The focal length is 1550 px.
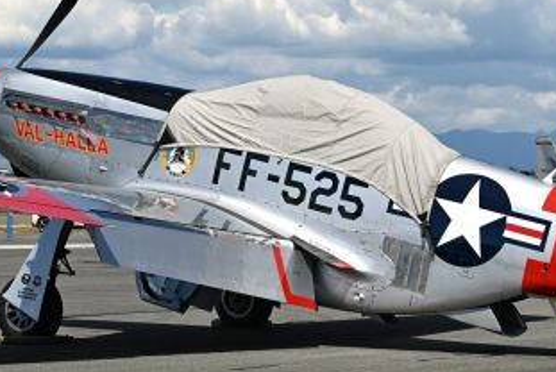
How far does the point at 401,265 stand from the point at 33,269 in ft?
15.0

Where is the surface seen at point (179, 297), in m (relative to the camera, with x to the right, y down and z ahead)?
(-1.23, 1.40, 19.58)

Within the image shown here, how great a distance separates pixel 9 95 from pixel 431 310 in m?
6.84

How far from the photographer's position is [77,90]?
812 inches

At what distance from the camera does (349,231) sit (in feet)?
60.2

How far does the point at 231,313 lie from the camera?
22.0 m

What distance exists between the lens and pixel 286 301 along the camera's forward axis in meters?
18.0

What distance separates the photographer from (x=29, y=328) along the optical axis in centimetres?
1927

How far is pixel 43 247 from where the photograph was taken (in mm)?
19043

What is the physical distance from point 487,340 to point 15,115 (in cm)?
710

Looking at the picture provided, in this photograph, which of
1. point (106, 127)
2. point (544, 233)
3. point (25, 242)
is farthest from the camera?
point (25, 242)

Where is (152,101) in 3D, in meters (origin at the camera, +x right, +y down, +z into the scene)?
(-1.61, -1.09, 20.10)

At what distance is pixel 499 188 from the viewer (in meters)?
17.7

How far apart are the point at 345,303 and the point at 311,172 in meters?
1.67

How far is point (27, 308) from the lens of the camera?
19146 mm

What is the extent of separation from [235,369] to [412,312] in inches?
87.6

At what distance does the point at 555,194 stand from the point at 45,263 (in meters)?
6.26

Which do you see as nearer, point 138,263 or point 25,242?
point 138,263

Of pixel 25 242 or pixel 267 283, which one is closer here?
pixel 267 283

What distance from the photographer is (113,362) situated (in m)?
17.9

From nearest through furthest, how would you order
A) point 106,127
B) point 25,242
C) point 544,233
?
point 544,233 → point 106,127 → point 25,242

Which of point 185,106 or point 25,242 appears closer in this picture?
point 185,106

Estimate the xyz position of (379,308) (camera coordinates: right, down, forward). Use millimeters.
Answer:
(1198, 1440, 18212)
